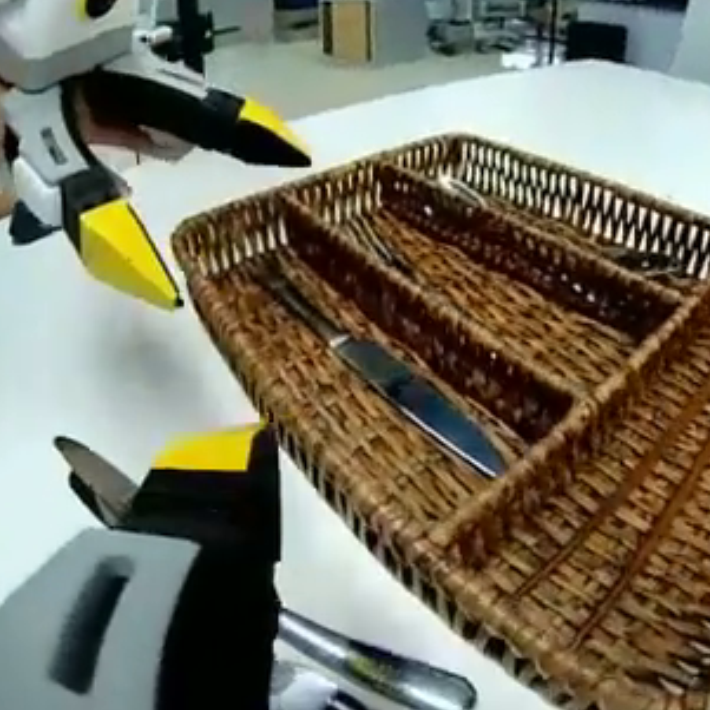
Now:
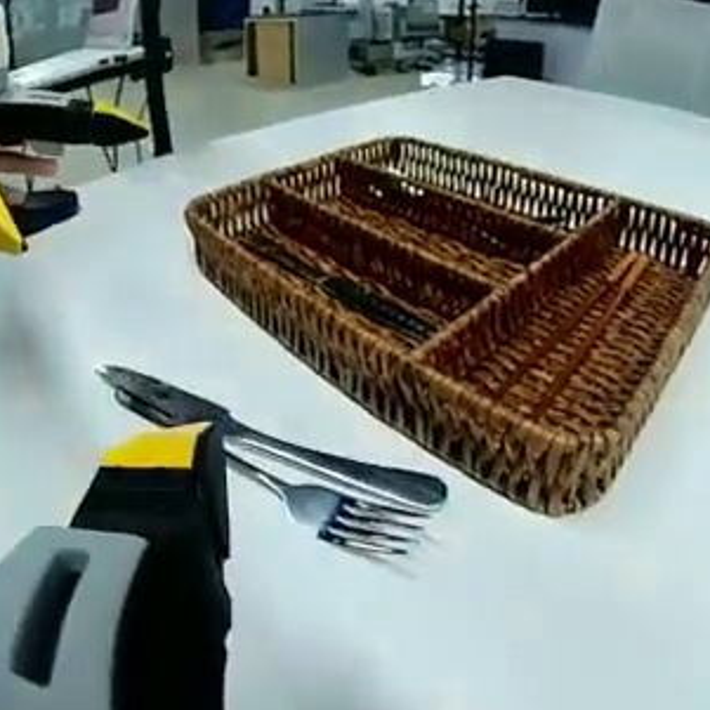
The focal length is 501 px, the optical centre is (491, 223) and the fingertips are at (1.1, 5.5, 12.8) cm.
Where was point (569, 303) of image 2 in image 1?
[676, 393]
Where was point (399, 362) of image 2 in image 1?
[413, 549]
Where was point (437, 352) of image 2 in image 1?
[478, 518]
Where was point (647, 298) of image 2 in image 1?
out of view
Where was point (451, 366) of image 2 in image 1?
[501, 519]
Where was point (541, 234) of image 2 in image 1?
[644, 293]
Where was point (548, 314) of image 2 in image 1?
[647, 414]
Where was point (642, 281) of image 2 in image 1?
out of view
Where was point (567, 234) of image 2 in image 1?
[680, 297]
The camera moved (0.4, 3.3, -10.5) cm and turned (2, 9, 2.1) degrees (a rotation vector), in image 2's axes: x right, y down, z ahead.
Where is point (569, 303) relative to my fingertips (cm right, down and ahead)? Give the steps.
Same point in image 1: (676, 393)
Lens distortion: too large to triangulate
Estimated depth ≈ 33.6 cm
Right of the camera = (x − centre x) × depth ÷ focal length = (569 − 491) × 33.6 ÷ 501 = 5.2 cm
Down from the camera = (y − centre y) × depth ÷ focal length = (303 − 223) × 33.6 ÷ 501 = 5.4 cm
From the fingertips = (right, down, depth) − fingertips = (5.2, 5.4, 33.6) − (1.1, 5.5, 12.8) = (4.1, -0.1, 20.8) cm
Is that point where the fingertips would close? no
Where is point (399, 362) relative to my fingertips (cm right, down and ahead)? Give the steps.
Same point in image 1: (413, 549)
Lens distortion: too large to triangulate
Estimated depth ≈ 21.2 cm
Right of the camera ≈ -4.0 cm
Down from the camera ≈ 6.1 cm
From the fingertips = (right, down, depth) − fingertips = (-4.0, 6.1, 21.2) − (1.1, 5.5, 12.8) = (-5.1, 0.6, 8.4) cm
Is that point where the fingertips would close? no
